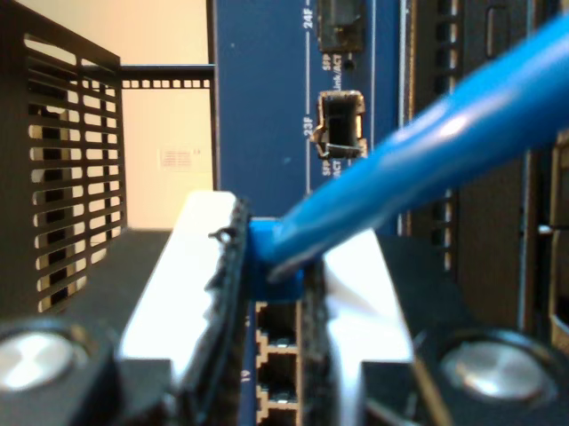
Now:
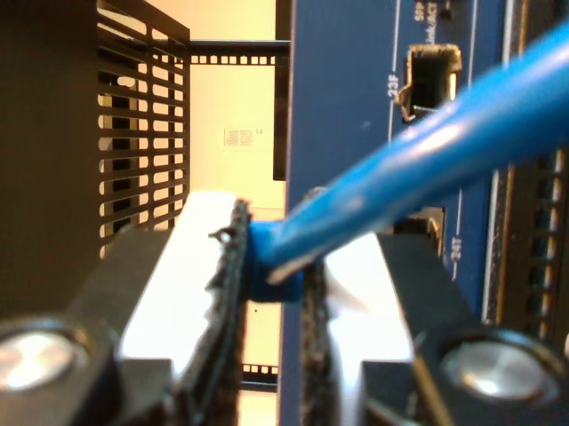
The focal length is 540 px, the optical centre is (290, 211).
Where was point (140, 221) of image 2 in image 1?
[77, 251]
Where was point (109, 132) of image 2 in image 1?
[41, 164]
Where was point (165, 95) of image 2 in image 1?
[98, 123]
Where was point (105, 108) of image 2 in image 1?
[35, 140]
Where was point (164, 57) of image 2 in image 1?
[95, 85]
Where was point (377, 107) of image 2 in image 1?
[295, 145]
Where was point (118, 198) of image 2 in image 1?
[53, 229]
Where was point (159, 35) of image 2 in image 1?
[89, 65]
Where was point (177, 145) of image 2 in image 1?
[112, 173]
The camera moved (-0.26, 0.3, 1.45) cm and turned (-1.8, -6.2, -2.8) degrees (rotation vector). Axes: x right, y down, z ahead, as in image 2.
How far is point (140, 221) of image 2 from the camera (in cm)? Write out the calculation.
Match in image 1: (77, 251)
Lens distortion: small
With the camera's turn undone = (77, 251) rotated by (1.8, 6.2, 2.8) degrees = (141, 224)
Parallax in y = 224 − 221 = 3 px, too small to triangulate
Depth ≈ 44.8 cm
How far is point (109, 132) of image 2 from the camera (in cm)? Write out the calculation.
Match in image 1: (41, 164)
Lens distortion: small
With the camera's turn undone = (41, 164) rotated by (1.8, 6.2, 2.8) degrees = (111, 139)
Parallax in y = 139 − 132 = 7 px, too small to triangulate
Depth ≈ 38.4 cm
